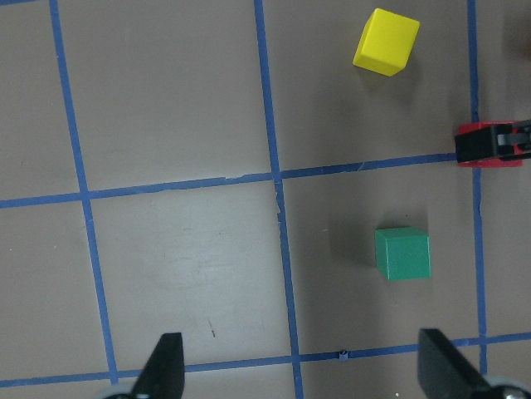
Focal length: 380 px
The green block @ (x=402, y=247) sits 29.5 centimeters from the gripper's fingertips.
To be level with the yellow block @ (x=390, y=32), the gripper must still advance 26.3 centimeters.
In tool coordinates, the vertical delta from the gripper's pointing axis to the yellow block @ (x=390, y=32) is 20.3 centimeters up.
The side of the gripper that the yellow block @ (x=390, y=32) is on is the right.
